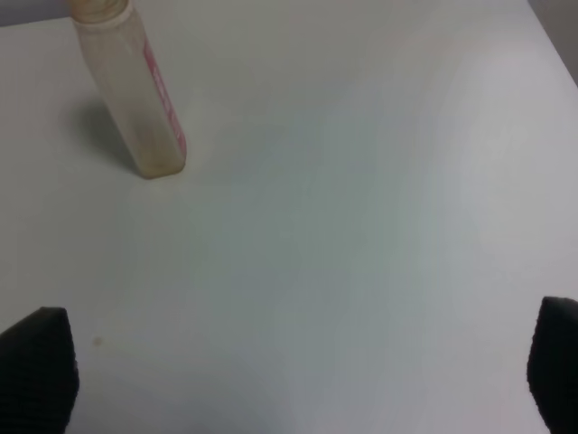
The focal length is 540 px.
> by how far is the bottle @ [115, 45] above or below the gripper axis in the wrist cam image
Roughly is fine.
Go 45 millimeters up.
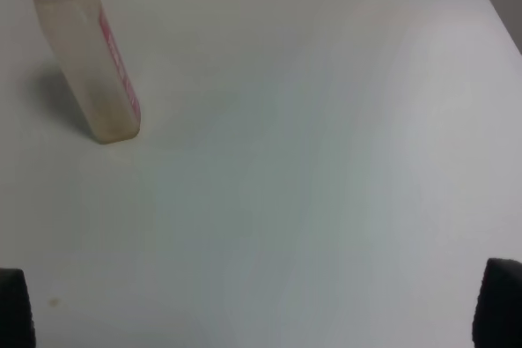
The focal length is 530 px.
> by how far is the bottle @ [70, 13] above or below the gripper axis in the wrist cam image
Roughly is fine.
Go 45 millimeters up.
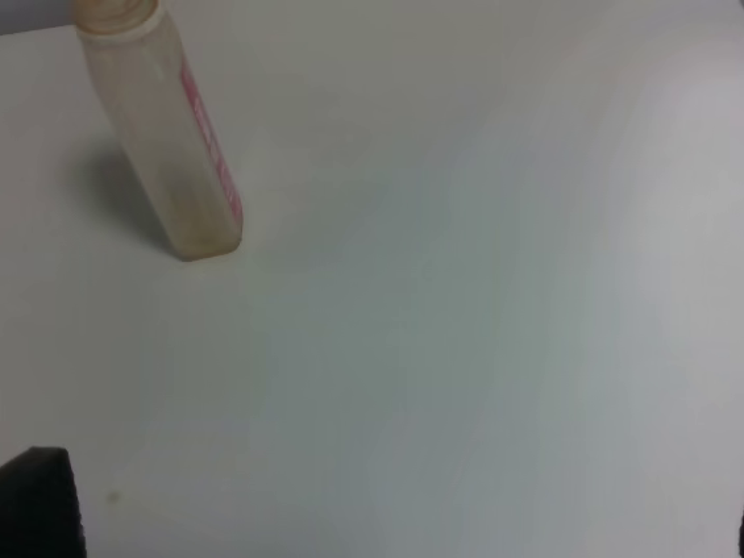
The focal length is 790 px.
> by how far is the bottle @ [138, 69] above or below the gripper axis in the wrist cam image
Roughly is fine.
Go 44 millimeters up.
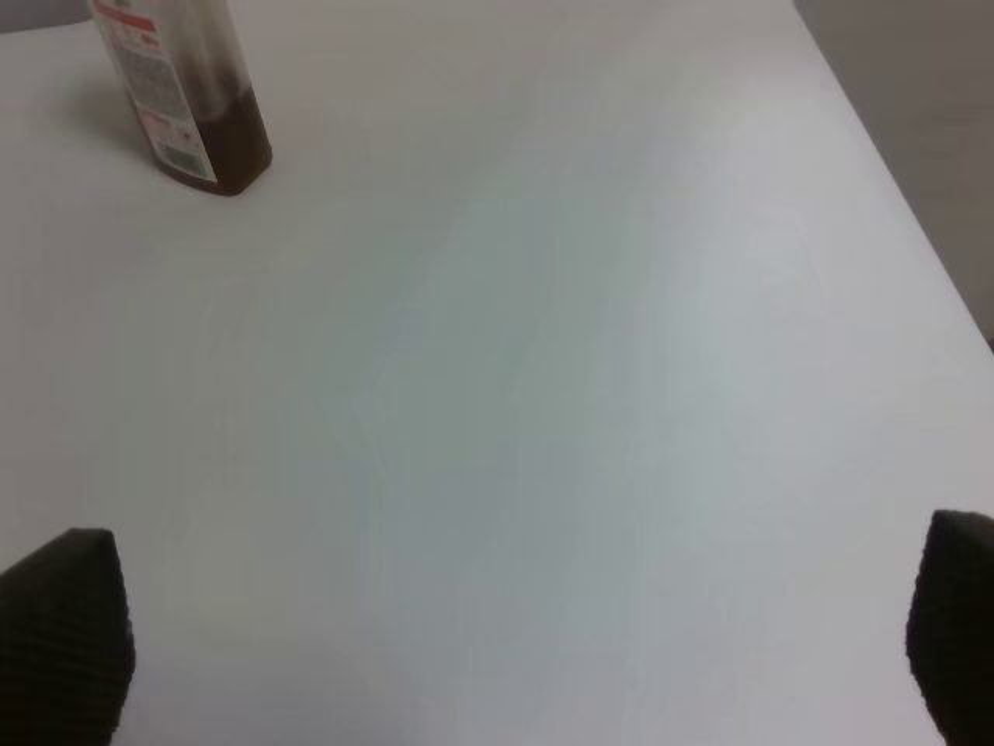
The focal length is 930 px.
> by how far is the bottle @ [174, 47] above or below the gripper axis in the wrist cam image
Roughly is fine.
Go 50 millimeters up.
